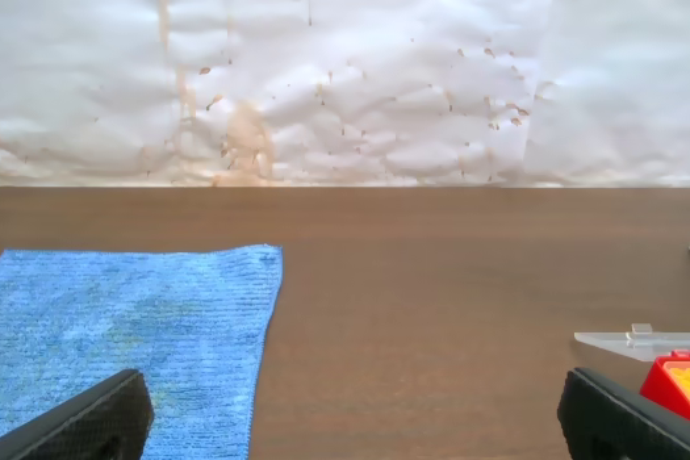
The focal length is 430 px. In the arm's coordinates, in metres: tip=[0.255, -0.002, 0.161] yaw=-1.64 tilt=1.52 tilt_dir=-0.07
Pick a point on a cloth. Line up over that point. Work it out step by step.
Cloth: pixel (71, 316)
Spot straight below the gripper: below the picture
Offset right in the picture ≈ -0.247 m
Offset up in the picture ≈ 0.205 m
Picture right, in the arm's axes = (cos(yaw), sin(yaw)) = (cos(-1.64), sin(-1.64)) = (-0.069, -0.998)
Picture up, in the arm's axes = (-sin(yaw), cos(yaw)) = (0.998, -0.069)
Move = offset right × picture right + offset up × picture up = -0.247 × (-0.069, -0.998) + 0.205 × (0.998, -0.069) = (0.222, 0.232) m
Target = tip + move = (0.255, -0.002) + (0.222, 0.232) = (0.477, 0.230) m
Distance to move = √(0.222² + 0.232²) = 0.321 m
Lined up to begin with (within 0.02 m)? 0.321 ≥ 0.02, so no
